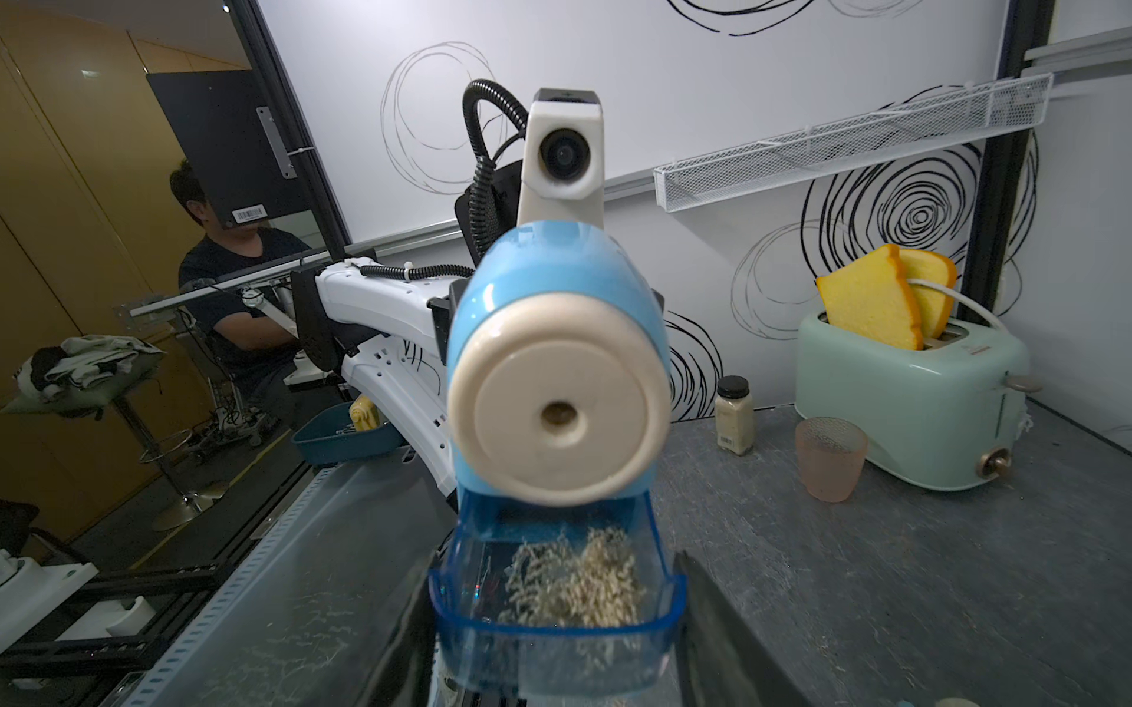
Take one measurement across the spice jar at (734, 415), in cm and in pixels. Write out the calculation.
Real size ≈ 11.5 cm
Edges: (732, 375), (737, 455)
Apparent size = √((737 - 732)² + (455 - 375)²) = 80 px
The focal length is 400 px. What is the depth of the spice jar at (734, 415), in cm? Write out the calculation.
Distance = focal length × real size / apparent size = 400 × 11.5 / 80 = 57.5 cm
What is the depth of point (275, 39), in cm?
58.5
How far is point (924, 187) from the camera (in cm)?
60.0
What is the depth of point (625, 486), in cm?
9.3
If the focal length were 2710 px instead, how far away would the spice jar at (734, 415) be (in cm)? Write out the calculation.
Distance = focal length × real size / apparent size = 2710 × 11.5 / 80 = 389.6 cm
